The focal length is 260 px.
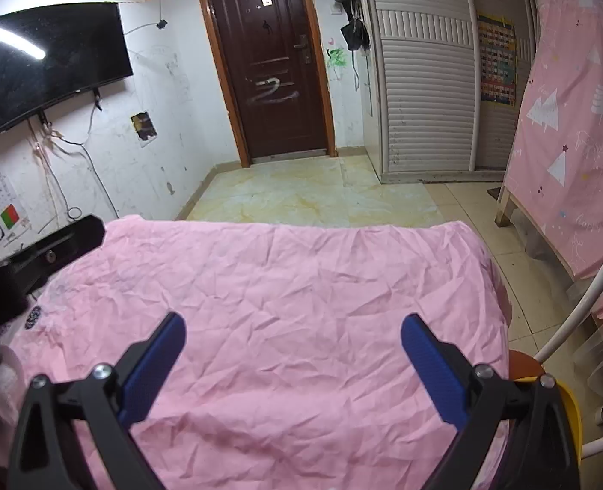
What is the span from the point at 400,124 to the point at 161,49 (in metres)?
1.877

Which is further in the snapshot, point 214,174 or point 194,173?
point 214,174

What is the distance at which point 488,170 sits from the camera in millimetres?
1653

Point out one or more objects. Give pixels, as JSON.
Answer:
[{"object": "white metal chair", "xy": [589, 295]}, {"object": "wall television", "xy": [54, 61]}]

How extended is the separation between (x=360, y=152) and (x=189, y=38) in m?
1.895

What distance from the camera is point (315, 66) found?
183.7 cm

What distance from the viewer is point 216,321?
0.706 feet

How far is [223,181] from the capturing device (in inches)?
89.82

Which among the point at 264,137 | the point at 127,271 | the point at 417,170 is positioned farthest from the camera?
the point at 264,137

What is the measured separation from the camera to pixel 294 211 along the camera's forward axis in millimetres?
1736

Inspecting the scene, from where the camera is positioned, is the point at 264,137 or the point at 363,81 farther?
the point at 264,137

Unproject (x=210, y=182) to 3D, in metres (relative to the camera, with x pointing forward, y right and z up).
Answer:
(2.326, -0.849, 0.584)

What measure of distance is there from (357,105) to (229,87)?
44.61 inches

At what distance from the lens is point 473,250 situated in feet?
0.714

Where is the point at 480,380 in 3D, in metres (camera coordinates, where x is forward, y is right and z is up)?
(0.062, 0.058, -0.043)

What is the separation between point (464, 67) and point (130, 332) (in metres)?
2.028

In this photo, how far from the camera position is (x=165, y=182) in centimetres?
164.5

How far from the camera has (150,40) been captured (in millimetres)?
1244
